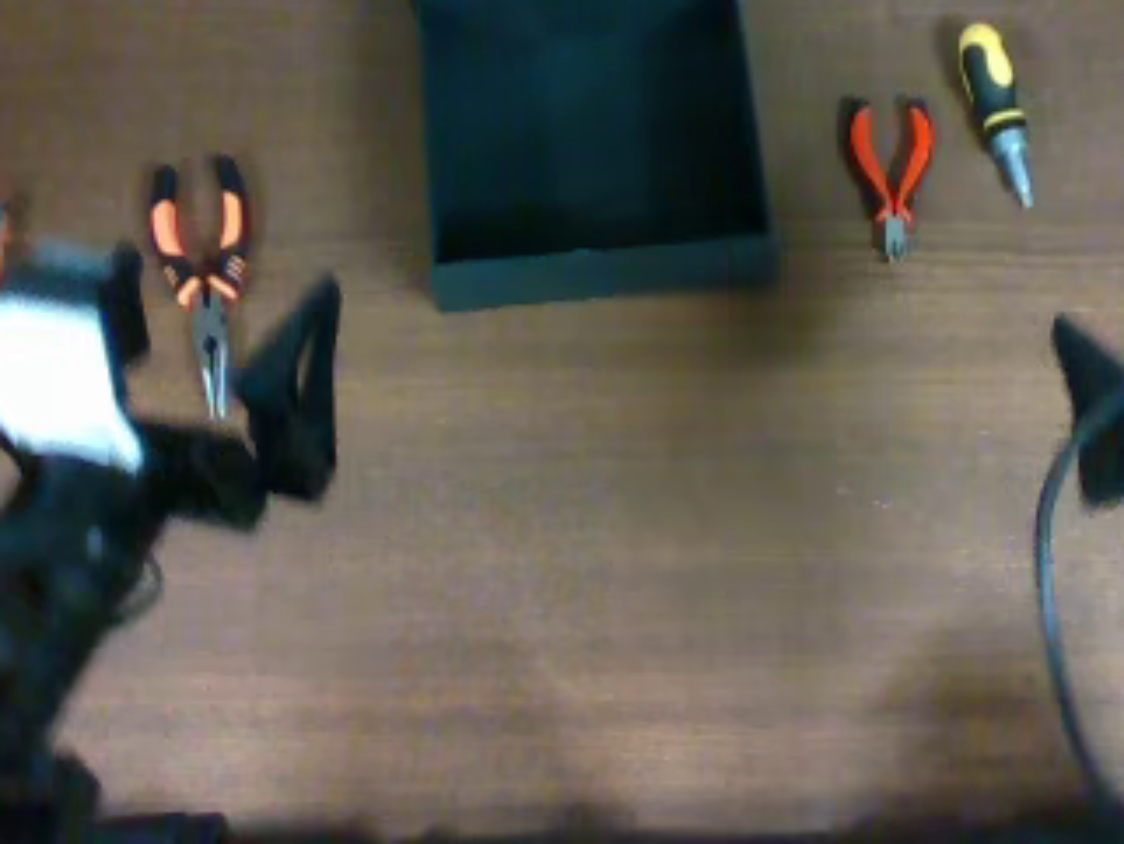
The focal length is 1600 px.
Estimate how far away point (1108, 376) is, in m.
0.622
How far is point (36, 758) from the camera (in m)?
0.519
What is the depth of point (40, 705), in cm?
54.1
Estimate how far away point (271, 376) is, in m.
0.579
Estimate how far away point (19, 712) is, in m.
0.534
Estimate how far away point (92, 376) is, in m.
0.594
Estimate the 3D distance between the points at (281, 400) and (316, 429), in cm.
4.6
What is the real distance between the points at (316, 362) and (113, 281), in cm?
10.6
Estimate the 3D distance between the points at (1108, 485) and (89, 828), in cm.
39.2
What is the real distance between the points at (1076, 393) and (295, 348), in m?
0.319
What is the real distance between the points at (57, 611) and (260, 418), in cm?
9.5
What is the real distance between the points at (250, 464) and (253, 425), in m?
0.029
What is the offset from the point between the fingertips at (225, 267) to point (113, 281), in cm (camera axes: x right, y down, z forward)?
-5.0, 0.6, 1.1
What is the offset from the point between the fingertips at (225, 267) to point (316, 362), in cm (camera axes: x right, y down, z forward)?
4.3, 3.6, -3.0
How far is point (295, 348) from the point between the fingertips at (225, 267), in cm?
7.7
